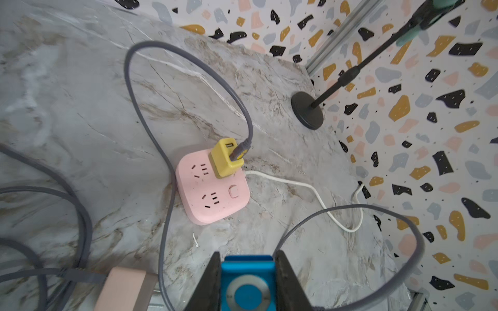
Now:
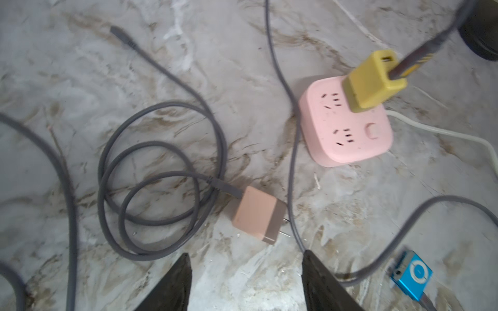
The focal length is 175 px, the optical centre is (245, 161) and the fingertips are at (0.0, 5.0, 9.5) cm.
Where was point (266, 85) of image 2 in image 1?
[143, 156]
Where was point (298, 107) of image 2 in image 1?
[175, 176]
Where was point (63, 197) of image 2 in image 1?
out of view
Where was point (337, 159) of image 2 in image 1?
[205, 220]
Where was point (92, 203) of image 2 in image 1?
out of view
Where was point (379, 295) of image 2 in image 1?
out of view
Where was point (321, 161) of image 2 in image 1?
[196, 222]
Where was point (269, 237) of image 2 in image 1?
out of view
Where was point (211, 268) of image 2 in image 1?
out of view
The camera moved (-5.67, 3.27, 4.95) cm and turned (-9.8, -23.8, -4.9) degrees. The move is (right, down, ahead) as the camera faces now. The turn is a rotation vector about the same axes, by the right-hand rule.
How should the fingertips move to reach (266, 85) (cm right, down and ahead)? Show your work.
Match in image 1: (143, 156)
Lens distortion: small
Corrected for the turn = (143, 156) rotated by (9.8, 23.8, 4.9) degrees = (226, 123)
Parallax in x = 226 - 266 = -40 px
Pixels from centre = 226 - 245 = -19 px
Depth = (focal length * move right - pixels from centre * move ahead) / parallax = (175 * (-5.67) - (-19) * 4.95) / (-40) = (-992.25 - (-94.05)) / (-40) = -898.2 / (-40) = 22.5 cm
Right of the camera ~ 2.6 cm
Down from the camera ~ -9.1 cm
From the fingertips = (right, down, depth) - fingertips = (2.6, -9.1, 22.5) - (0.0, 5.0, 9.5) = (2.6, -14.1, 13.0) cm
Would the fingertips close on that exact spot? no
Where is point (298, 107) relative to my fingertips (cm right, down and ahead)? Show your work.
Match in image 1: (175, 176)
Lens distortion: small
Corrected for the turn = (175, 176) rotated by (9.8, 23.8, 4.9) degrees = (251, 143)
Parallax in x = 251 - 298 = -47 px
Pixels from centre = 251 - 245 = 6 px
Depth = (focal length * move right - pixels from centre * move ahead) / parallax = (175 * (-5.67) - 6 * 4.95) / (-47) = (-992.25 - 29.7) / (-47) = -1021.95 / (-47) = 21.7 cm
Right of the camera ~ 6.6 cm
Down from the camera ~ -6.3 cm
From the fingertips = (right, down, depth) - fingertips = (6.6, -6.3, 21.7) - (0.0, 5.0, 9.5) = (6.6, -11.3, 12.2) cm
Would the fingertips close on that exact spot? no
